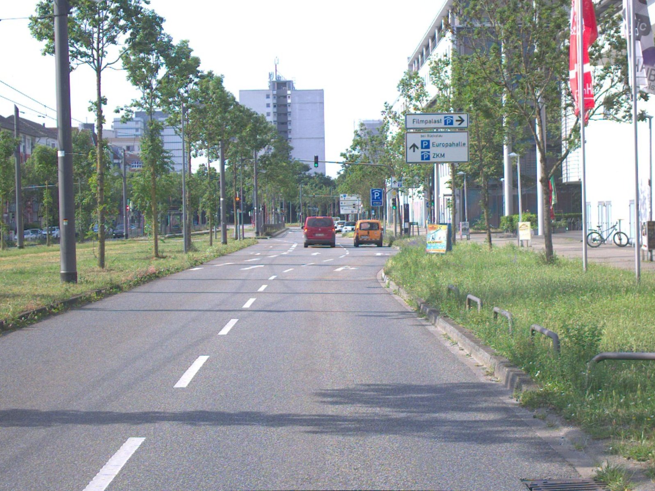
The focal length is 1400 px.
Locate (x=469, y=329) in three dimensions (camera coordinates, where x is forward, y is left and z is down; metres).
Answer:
(18.40, -1.86, 1.09)

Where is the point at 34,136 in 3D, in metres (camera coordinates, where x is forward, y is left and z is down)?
(75.33, 15.73, -5.79)

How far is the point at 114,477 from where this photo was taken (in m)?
8.38

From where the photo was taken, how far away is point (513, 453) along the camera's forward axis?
9388mm

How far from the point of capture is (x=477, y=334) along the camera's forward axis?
17655 mm

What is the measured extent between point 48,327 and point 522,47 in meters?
20.2

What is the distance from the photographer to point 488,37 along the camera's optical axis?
114 feet

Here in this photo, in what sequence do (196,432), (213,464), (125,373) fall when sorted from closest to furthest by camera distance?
1. (213,464)
2. (196,432)
3. (125,373)

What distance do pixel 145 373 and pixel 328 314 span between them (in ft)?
31.1

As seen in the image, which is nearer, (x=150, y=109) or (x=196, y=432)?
(x=196, y=432)

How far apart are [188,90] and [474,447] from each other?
41.8m

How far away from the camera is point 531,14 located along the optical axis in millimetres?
34682

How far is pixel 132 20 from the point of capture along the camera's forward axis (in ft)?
118

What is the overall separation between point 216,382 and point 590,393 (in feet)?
12.7

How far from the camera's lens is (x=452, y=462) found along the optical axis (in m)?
9.04

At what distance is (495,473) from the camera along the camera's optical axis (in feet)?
28.3

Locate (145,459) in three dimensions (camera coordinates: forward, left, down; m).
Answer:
(9.05, 1.17, 1.37)

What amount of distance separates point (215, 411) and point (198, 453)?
6.26ft

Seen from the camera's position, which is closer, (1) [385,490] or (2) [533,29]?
(1) [385,490]

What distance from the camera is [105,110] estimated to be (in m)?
36.9

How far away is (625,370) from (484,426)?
2643 millimetres

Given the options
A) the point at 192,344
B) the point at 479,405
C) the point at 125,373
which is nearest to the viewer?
the point at 479,405
